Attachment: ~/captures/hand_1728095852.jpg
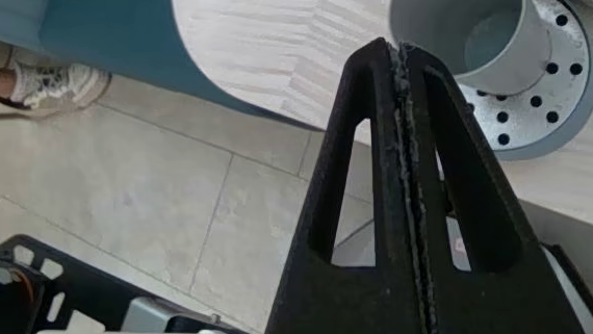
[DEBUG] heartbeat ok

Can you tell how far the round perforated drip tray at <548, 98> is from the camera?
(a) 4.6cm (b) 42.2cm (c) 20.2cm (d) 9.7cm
(b)
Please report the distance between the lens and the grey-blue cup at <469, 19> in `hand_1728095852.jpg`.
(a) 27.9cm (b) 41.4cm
(b)
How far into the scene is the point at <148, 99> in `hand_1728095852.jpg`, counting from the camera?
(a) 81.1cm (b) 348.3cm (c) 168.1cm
(c)
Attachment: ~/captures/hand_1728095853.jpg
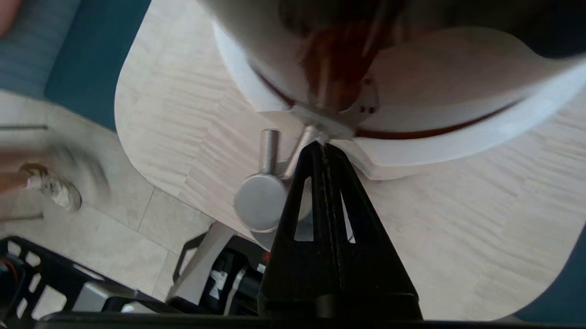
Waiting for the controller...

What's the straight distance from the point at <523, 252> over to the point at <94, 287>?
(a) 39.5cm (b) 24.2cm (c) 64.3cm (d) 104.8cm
(c)
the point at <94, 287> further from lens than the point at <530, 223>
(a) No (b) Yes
(b)
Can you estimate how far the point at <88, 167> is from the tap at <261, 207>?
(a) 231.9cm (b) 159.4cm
(b)
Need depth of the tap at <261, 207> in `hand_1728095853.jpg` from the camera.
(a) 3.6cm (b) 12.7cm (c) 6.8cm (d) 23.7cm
(b)
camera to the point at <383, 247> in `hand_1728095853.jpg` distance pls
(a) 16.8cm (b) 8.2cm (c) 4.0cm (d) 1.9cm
(b)
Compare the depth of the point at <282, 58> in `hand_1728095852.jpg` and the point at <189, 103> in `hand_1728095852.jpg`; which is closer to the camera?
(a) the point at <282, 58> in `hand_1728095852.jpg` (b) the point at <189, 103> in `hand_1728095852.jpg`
(a)
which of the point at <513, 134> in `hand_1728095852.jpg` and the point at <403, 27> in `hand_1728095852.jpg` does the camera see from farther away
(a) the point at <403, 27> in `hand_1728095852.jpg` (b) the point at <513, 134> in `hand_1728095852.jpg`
(b)
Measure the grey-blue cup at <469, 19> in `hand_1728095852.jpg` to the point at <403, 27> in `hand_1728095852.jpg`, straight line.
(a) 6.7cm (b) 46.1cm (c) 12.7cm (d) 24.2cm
(a)
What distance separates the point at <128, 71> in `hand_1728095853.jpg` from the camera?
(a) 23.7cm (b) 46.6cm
(b)
